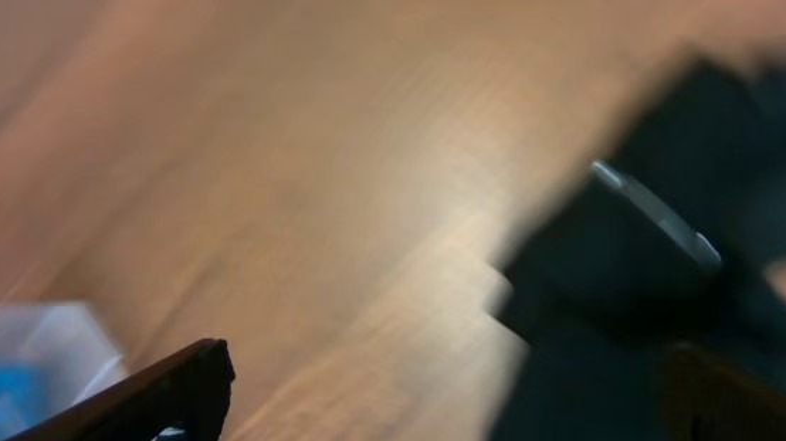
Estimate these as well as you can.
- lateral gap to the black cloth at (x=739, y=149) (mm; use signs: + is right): 193
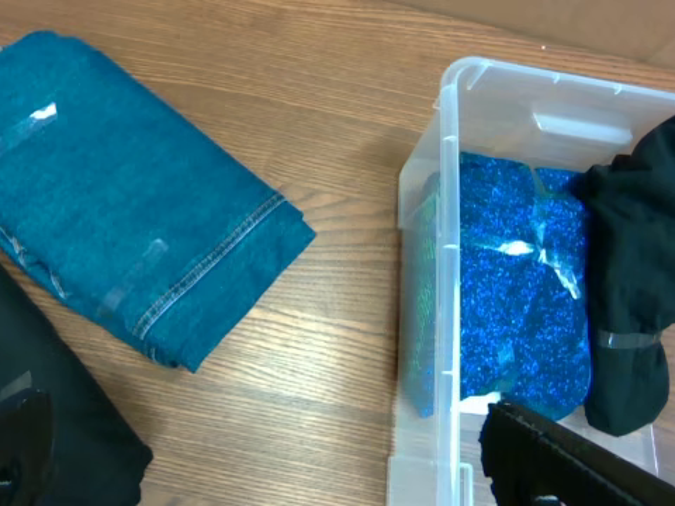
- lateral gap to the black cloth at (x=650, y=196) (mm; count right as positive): 293
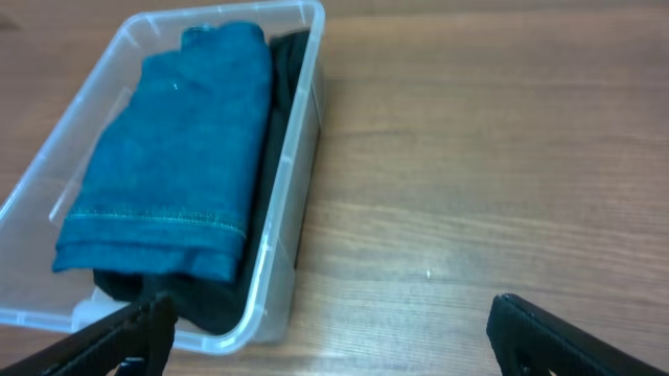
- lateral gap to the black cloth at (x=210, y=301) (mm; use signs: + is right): -106
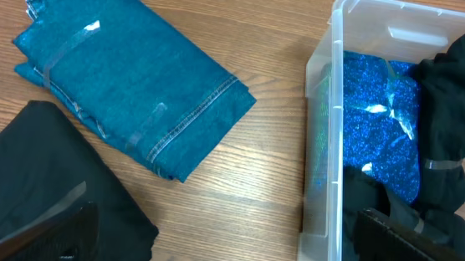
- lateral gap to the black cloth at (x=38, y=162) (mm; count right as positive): -228
